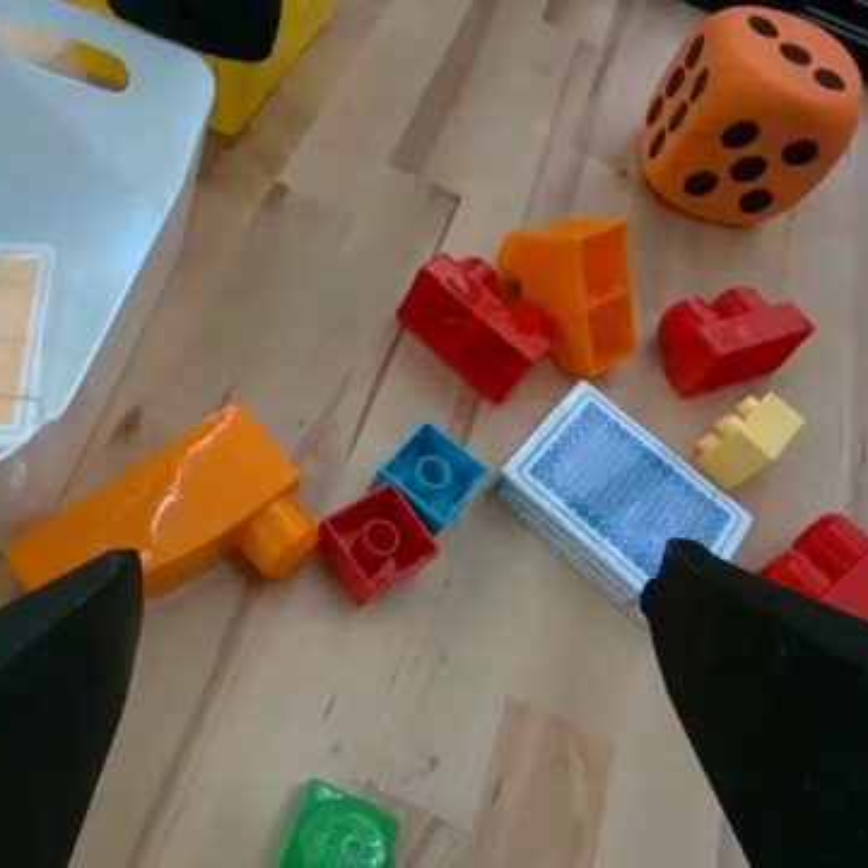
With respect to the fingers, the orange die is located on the right.
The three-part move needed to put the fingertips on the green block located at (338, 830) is seven millimetres left, one hundred twenty-four millimetres down and seventy-three millimetres forward.
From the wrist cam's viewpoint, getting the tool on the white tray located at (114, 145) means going up.
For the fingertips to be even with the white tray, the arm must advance two hundred fifty-four millimetres.
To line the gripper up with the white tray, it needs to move one hundred millimetres left.
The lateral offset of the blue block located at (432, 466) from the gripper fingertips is thirty millimetres right.
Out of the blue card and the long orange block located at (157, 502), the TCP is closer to the long orange block.
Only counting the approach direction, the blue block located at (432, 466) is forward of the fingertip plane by one hundred eighty-three millimetres.
